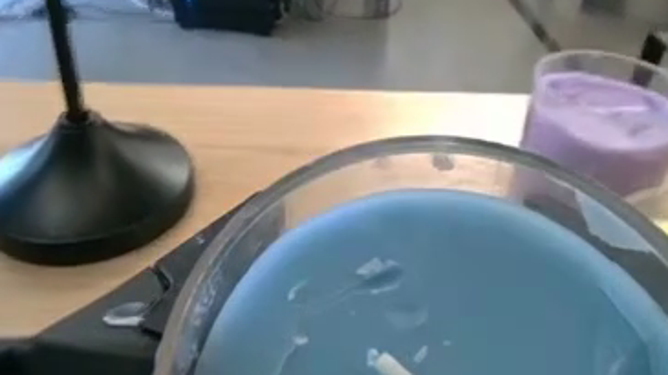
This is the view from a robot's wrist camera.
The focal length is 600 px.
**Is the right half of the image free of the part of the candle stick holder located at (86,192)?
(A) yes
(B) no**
A

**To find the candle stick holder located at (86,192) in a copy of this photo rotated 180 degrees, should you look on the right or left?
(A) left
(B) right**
B

